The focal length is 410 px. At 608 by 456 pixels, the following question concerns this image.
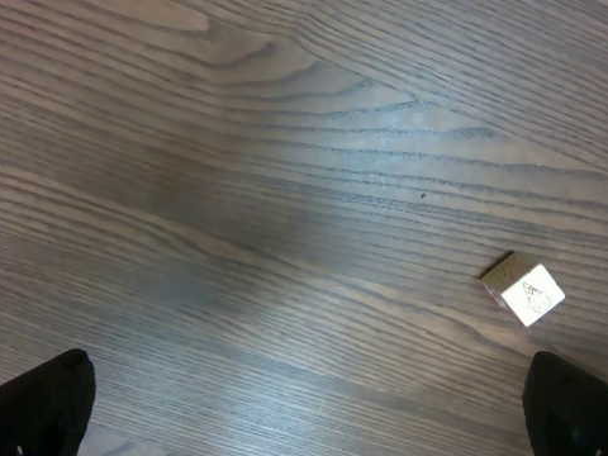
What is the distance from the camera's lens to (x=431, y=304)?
0.917 ft

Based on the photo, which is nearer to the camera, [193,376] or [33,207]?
[33,207]

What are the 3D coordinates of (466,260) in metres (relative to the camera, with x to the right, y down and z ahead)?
(0.109, 0.022, 0.275)

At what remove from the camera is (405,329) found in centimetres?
28.2

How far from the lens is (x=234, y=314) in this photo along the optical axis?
10.74 inches

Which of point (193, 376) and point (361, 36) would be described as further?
point (193, 376)

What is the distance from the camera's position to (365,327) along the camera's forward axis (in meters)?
0.280

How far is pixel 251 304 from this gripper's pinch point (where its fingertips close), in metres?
0.181

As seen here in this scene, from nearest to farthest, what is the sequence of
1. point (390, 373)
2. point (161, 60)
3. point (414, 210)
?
1. point (161, 60)
2. point (414, 210)
3. point (390, 373)

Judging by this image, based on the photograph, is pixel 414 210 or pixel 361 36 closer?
pixel 361 36

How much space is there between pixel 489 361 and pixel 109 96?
1.000 feet

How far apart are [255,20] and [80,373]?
0.219m

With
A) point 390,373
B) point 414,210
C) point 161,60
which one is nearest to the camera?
point 161,60

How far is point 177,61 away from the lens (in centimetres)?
24.2

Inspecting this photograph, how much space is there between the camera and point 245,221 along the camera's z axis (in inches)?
10.30

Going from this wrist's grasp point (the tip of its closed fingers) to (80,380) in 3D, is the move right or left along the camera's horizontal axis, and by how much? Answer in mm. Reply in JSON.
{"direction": "left", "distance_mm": 45}

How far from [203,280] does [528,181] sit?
22.2 cm

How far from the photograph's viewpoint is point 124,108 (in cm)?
24.5

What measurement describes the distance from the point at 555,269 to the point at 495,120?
110mm

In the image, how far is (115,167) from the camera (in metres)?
0.251

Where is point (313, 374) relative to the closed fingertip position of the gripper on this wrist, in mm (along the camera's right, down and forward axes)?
(8, 67, 189)

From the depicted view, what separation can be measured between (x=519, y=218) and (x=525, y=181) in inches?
0.96

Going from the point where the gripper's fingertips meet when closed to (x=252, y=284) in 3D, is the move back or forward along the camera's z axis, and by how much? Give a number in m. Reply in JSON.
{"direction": "forward", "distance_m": 0.174}

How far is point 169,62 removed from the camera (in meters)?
0.242

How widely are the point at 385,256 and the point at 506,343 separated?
110 mm

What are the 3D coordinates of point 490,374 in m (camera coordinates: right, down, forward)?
(0.133, 0.104, 0.292)

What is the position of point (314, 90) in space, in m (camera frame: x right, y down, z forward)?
(0.007, -0.083, 0.250)
